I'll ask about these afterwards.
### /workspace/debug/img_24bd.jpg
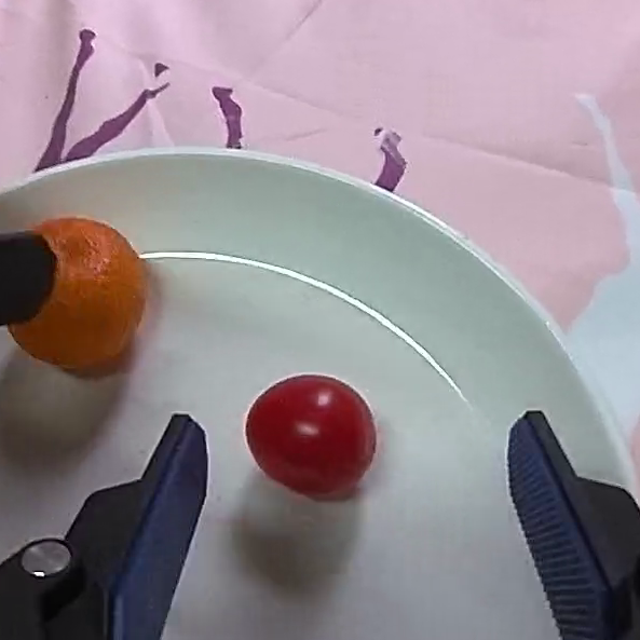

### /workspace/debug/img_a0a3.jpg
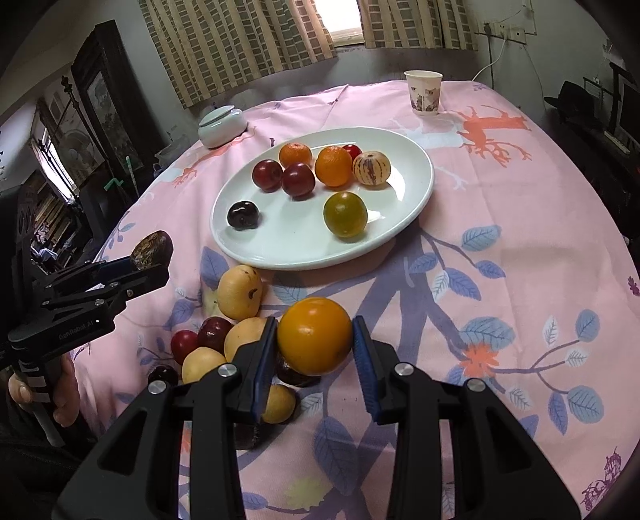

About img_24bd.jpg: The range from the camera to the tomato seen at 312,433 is 15.2 cm.
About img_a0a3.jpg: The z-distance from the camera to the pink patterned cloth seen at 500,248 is 16.5 cm.
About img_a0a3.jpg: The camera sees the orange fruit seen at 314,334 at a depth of 10.2 cm.
